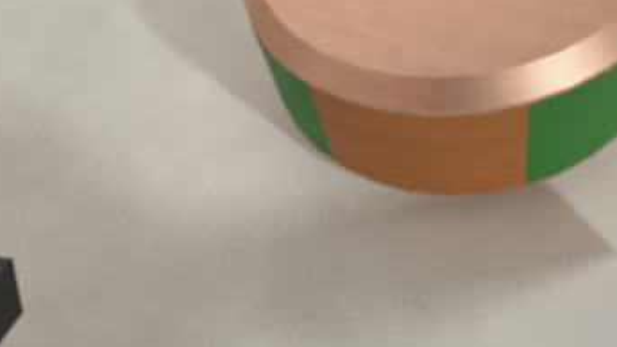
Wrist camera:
Q: How far away along the pointing direction is point (262, 74) from the gripper fingertips?
A: ~6.6 cm.
Q: Sighting down the gripper, is point (262, 74) within 1.1 cm of that line? (yes/no)
A: No.
